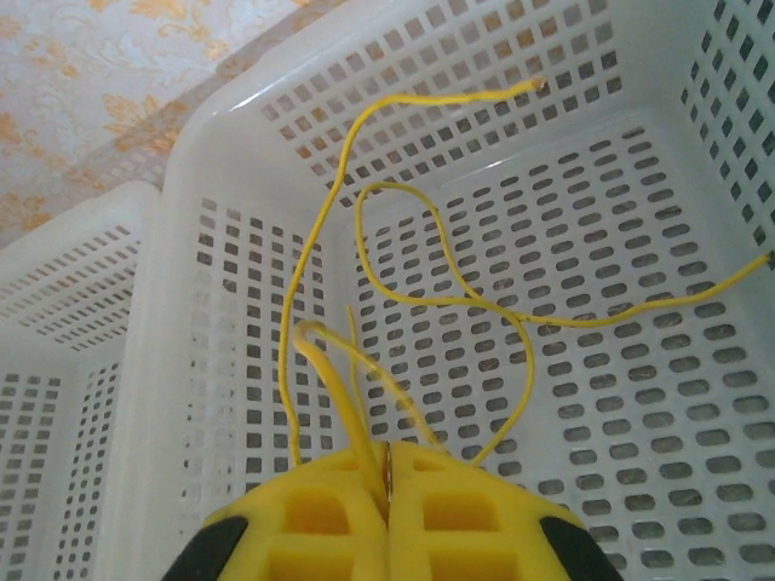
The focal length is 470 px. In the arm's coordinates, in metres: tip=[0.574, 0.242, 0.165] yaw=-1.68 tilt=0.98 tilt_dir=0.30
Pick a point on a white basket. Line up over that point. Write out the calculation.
White basket: pixel (603, 190)
Spot straight below the gripper: (554, 480)
Gap right in the picture: about 0.041 m
Gap up in the picture: about 0.129 m
Picture right, in the arm's axes = (cos(yaw), sin(yaw)) = (cos(-1.68), sin(-1.68)) = (-0.109, -0.994)
Picture up, in the arm's axes = (-sin(yaw), cos(yaw)) = (0.994, -0.109)
Move = gap right * picture right + gap up * picture up = 0.041 * (-0.109, -0.994) + 0.129 * (0.994, -0.109) = (0.124, -0.055) m
Target = tip + move = (0.574, 0.242) + (0.124, -0.055) = (0.698, 0.187) m
Length of the move = sqrt(0.124^2 + (-0.055)^2) = 0.136 m
Lined up before the move (within 0.02 m)? 0.136 >= 0.02, so no
